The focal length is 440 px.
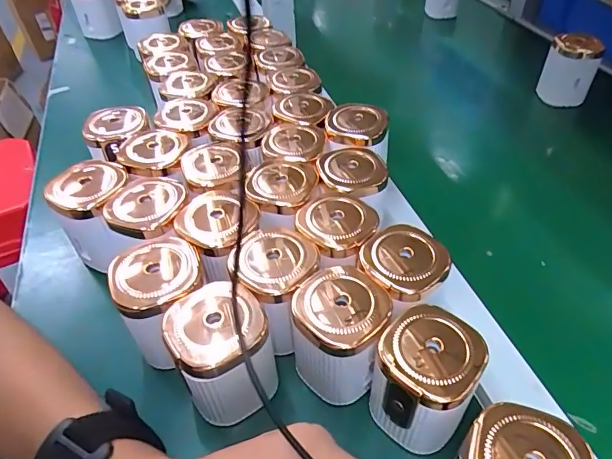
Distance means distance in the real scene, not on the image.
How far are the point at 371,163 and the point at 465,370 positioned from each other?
18.6cm

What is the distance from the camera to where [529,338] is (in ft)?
1.945

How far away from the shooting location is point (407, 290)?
270mm

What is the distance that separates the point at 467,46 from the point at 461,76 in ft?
0.690

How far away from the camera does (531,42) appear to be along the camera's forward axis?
31.80 inches

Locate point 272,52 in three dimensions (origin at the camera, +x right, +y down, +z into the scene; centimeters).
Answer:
(-3.8, -20.3, 51.4)

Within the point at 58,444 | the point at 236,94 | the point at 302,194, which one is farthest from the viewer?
the point at 236,94

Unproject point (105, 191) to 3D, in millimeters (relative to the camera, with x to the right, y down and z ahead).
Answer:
(-151, -28, 348)

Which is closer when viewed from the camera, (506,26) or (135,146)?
(135,146)

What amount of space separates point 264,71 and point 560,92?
375 millimetres

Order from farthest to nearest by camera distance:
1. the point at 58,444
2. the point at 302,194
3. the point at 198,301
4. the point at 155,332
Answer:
1. the point at 302,194
2. the point at 155,332
3. the point at 198,301
4. the point at 58,444

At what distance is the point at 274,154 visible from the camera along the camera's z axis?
1.248 ft

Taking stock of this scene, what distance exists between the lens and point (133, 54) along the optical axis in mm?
718

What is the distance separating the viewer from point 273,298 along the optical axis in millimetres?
274

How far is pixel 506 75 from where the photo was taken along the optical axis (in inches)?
33.35

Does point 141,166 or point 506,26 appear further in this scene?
point 506,26

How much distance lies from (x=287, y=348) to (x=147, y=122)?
0.804 ft

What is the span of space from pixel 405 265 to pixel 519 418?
0.112 metres

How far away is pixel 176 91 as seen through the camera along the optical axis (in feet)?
1.486

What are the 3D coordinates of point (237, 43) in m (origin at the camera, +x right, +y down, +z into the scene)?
(-0.079, -0.218, 0.529)

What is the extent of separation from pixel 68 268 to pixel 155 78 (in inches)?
22.61

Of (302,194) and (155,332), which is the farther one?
(302,194)

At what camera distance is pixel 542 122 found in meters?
0.590
